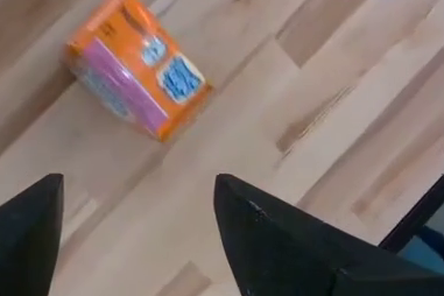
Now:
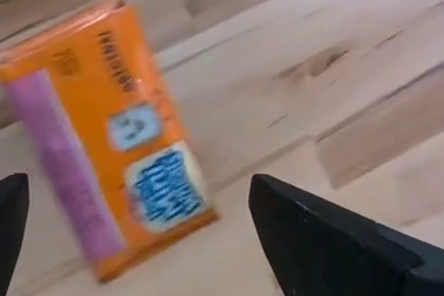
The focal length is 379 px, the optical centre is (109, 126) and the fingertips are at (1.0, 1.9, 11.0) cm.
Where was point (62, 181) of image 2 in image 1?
[125, 93]
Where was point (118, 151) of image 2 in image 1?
[149, 67]
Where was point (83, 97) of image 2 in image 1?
[121, 45]
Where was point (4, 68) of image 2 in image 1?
[75, 45]
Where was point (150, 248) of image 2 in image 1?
[182, 113]
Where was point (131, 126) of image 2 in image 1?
[151, 52]
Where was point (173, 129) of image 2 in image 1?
[173, 47]
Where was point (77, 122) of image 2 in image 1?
[123, 59]
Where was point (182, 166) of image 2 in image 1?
[183, 64]
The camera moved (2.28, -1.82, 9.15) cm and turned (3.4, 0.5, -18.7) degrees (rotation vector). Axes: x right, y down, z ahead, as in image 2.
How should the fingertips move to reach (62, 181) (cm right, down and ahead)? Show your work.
Match in image 1: (125, 93)
Lens distortion: small
With the camera's turn undone = (125, 93) rotated by (-3.4, -0.5, 18.7) degrees = (128, 121)
Shift in x = 128 − 62 = 66 px
Pixels from centre = 128 − 109 = 19 px
Depth = (focal length × move right − pixels from centre × move ahead) ÷ shift = (379 × 2.28 − 19 × 9.15) ÷ 66 = (864.12 − 173.85) ÷ 66 = 690.27 ÷ 66 = 10.5 cm
Right of the camera = (x − centre x) × depth ÷ focal length = (62 − 109) × 10.5 ÷ 379 = -1.3 cm
Down from the camera = (y − centre y) × depth ÷ focal length = (181 − 126) × 10.5 ÷ 379 = 1.5 cm
From the fingertips = (right, down, depth) − fingertips = (-1.3, 1.5, 10.5) − (1.0, 1.9, 11.0) = (-2.3, -0.4, -0.5) cm
If I closed now, would that point be between the fingertips? maybe
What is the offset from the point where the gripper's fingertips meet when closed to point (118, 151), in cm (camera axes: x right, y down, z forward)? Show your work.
Match in image 1: (149, 67)
Lens distortion: small
With the camera's turn undone = (149, 67) rotated by (-3.4, -0.5, 18.7) degrees = (159, 105)
Shift in y = 105 − 151 = -46 px
Pixels from centre = 105 − 126 = -21 px
Depth = (focal length × move down − pixels from centre × move ahead) ÷ shift = (379 × (-1.82) − (-21) × 9.15) ÷ (-46) = (-689.78 − (-192.15)) ÷ (-46) = -497.63 ÷ (-46) = 10.8 cm
Right of the camera = (x − centre x) × depth ÷ focal length = (118 − 109) × 10.8 ÷ 379 = 0.3 cm
Down from the camera = (y − centre y) × depth ÷ focal length = (151 − 126) × 10.8 ÷ 379 = 0.7 cm
From the fingertips = (right, down, depth) − fingertips = (0.3, 0.7, 10.8) − (1.0, 1.9, 11.0) = (-0.7, -1.2, -0.2) cm
If I closed now, would that point be between the fingertips? maybe
